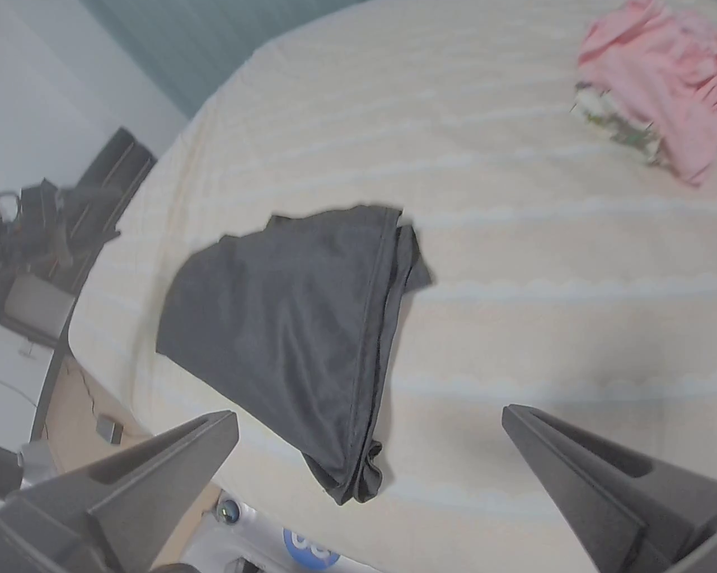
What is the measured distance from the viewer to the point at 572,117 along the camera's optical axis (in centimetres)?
24.7

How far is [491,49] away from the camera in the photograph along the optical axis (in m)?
0.359

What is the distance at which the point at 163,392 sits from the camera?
323mm

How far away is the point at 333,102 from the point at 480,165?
0.331 meters

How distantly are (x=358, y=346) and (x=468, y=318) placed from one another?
0.089m

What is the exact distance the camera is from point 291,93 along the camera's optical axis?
0.571 metres

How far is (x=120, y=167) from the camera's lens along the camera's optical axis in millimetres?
1631

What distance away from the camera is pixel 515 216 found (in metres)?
0.235

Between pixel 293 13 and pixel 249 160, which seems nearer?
pixel 249 160

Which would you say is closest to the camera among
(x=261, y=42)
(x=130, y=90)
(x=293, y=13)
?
(x=293, y=13)

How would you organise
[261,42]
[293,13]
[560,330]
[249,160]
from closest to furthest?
[560,330] < [249,160] < [293,13] < [261,42]

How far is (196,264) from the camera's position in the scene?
0.354m

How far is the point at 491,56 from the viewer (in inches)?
13.77

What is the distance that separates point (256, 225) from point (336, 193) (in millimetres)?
125

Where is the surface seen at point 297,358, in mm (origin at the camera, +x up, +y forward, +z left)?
(-60, 234, 50)

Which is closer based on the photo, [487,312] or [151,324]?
[487,312]

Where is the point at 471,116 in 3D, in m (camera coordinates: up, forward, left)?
(0.208, 0.309, -0.140)

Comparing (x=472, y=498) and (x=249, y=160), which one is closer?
(x=472, y=498)

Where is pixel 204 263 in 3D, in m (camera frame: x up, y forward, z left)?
(0.028, 0.345, 0.198)

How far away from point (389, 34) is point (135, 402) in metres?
0.877

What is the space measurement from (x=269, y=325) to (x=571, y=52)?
0.550 meters

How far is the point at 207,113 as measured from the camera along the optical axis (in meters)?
0.810

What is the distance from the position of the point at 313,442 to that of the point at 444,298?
0.504ft
